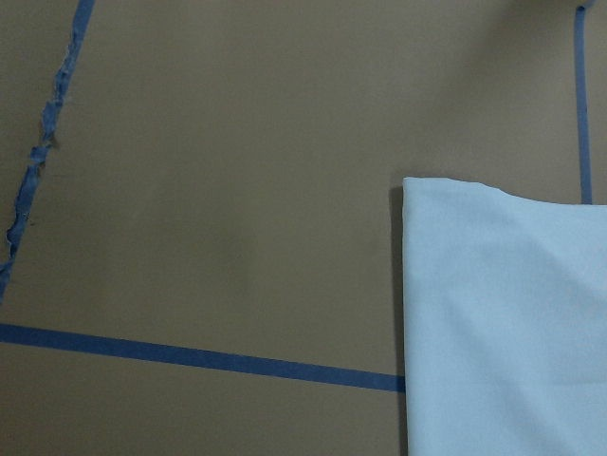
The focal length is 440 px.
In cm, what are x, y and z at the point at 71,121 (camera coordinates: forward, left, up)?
(28.6, 15.1, 7.1)

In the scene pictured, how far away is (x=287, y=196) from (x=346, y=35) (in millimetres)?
142

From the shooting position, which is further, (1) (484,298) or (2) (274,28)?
(2) (274,28)

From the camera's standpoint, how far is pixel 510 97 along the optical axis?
1.184ft

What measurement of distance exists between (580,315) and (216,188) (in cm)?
27.8

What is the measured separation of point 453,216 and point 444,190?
0.80 inches

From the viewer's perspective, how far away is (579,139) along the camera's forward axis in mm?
364

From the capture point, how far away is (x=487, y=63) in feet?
1.197

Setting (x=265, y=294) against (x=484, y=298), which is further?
(x=484, y=298)

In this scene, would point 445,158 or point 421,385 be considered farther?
point 445,158

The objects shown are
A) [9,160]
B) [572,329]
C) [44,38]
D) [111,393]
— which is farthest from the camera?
[572,329]

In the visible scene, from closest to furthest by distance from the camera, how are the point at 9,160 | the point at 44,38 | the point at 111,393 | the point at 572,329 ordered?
the point at 111,393 < the point at 9,160 < the point at 44,38 < the point at 572,329

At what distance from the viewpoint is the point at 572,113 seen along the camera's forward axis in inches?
14.54

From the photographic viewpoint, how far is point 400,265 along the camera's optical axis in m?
0.305

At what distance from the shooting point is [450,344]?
0.296 m

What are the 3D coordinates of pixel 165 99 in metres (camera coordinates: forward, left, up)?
(0.302, 0.095, 0.090)

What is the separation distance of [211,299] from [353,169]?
134 mm

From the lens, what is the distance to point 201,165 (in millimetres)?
296

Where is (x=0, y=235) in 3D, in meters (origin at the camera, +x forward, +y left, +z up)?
(0.261, 0.180, -0.003)

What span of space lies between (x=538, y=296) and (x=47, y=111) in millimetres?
360

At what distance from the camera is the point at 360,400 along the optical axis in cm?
27.6

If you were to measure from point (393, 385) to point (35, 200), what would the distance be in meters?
0.251

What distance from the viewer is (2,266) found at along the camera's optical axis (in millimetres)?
257
